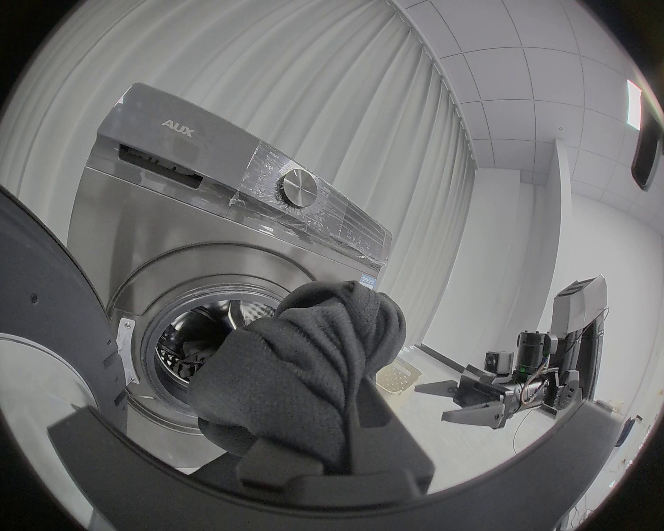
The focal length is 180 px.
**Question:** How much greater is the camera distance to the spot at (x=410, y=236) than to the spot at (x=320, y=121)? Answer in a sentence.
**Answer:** It's 59.7 centimeters deeper.

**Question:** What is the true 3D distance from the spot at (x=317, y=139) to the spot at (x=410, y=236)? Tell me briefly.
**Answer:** 91.9 centimeters or so.

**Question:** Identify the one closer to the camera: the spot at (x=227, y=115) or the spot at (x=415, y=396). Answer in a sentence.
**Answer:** Pretty sure it's the spot at (x=227, y=115).

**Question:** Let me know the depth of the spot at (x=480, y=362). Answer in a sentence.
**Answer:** That's 163.4 centimeters.

